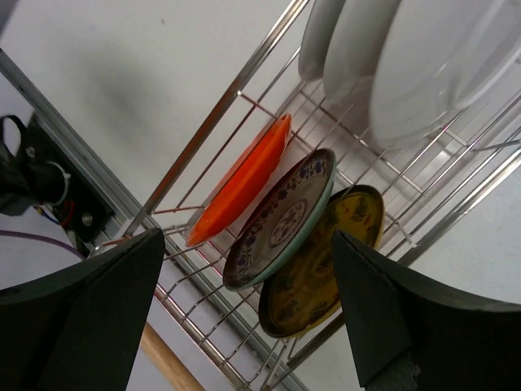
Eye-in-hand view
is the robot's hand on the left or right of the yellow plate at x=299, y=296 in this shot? Left
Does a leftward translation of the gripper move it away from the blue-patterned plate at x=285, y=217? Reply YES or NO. YES
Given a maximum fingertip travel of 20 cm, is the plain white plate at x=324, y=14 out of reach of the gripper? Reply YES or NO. NO
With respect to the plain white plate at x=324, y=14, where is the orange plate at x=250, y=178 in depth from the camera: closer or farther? Farther
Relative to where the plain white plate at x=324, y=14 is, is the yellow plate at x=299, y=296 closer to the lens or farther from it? Farther
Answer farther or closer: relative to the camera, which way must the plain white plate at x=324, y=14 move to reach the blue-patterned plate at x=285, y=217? Farther
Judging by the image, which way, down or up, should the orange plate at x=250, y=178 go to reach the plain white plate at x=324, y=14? Up
